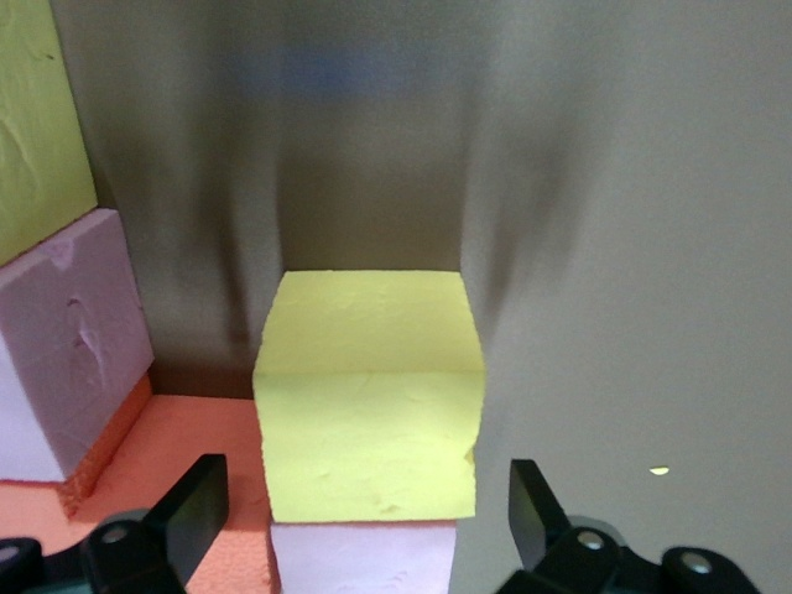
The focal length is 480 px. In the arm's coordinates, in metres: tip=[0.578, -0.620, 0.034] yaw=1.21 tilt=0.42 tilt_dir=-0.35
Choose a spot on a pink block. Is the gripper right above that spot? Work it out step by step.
Pink block: pixel (76, 347)
Going straight down, the gripper lands at: (369, 483)
Gap right in the picture ≈ -0.084 m
Gap up in the picture ≈ 0.056 m
Picture right, in the arm's axes = (cos(yaw), sin(yaw)) = (cos(1.21), sin(1.21)) = (0.353, 0.936)
Picture up, in the arm's axes = (-sin(yaw), cos(yaw)) = (-0.936, 0.353)
Move = gap right × picture right + gap up × picture up = -0.084 × (0.353, 0.936) + 0.056 × (-0.936, 0.353) = (-0.082, -0.059) m
New position = tip + move = (0.578, -0.620) + (-0.082, -0.059) = (0.496, -0.679) m
Length of the move = √((-0.082)² + (-0.059)²) = 0.101 m
Lined up (within 0.02 m)? 0.101 ≥ 0.02, so no
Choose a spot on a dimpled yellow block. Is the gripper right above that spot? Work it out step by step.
Dimpled yellow block: pixel (369, 374)
Going straight down, the gripper lands at: (369, 483)
Gap right in the picture ≈ 0.004 m
Gap up in the picture ≈ 0.063 m
Picture right, in the arm's axes = (cos(yaw), sin(yaw)) = (cos(1.21), sin(1.21)) = (0.353, 0.936)
Picture up, in the arm's axes = (-sin(yaw), cos(yaw)) = (-0.936, 0.353)
Move = gap right × picture right + gap up × picture up = 0.004 × (0.353, 0.936) + 0.063 × (-0.936, 0.353) = (-0.058, 0.026) m
New position = tip + move = (0.578, -0.620) + (-0.058, 0.026) = (0.520, -0.594) m
Length of the move = √((-0.058)² + 0.026²) = 0.064 m
Lined up (within 0.02 m)? 0.064 ≥ 0.02, so no
